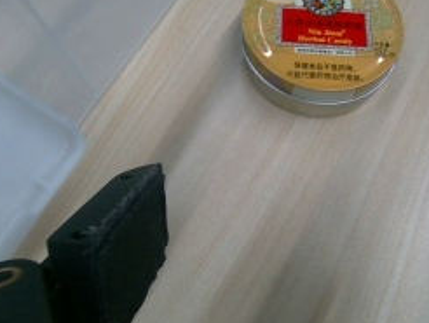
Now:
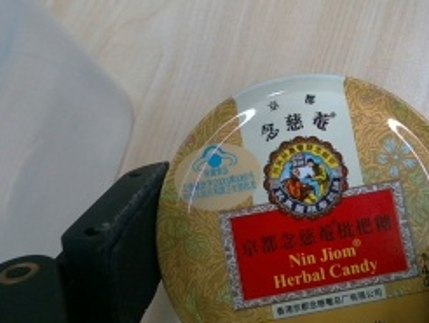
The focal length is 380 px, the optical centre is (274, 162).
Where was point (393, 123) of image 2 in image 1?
moved
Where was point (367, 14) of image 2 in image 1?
out of view
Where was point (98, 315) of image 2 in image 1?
on the gripper
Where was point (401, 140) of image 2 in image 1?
moved
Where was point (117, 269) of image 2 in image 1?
on the gripper
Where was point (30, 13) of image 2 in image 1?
out of view
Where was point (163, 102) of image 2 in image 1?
out of view
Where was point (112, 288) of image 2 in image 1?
on the gripper
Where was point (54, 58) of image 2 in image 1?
out of view
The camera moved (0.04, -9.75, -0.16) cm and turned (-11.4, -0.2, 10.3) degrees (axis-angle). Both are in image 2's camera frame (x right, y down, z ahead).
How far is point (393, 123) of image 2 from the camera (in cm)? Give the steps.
In image 1: it moved, so can't triangulate
Estimated depth ≈ 8.2 cm
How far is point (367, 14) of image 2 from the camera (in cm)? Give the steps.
In image 1: out of view, so can't triangulate
Estimated depth ≈ 18.3 cm
